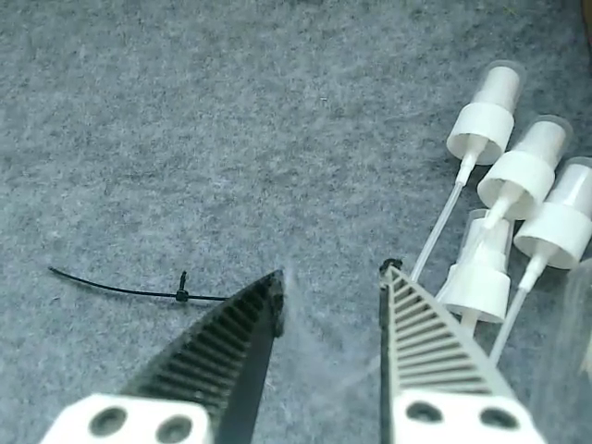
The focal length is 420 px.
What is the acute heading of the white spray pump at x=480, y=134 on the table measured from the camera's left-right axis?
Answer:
62 degrees
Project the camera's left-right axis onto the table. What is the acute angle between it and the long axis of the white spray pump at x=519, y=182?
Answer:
48 degrees
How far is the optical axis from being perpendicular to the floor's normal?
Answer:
72 degrees
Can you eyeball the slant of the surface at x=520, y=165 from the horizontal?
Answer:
13 degrees
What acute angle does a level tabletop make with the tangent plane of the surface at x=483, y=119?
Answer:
7 degrees
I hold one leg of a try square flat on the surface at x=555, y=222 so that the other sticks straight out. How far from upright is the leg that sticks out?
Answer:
12 degrees
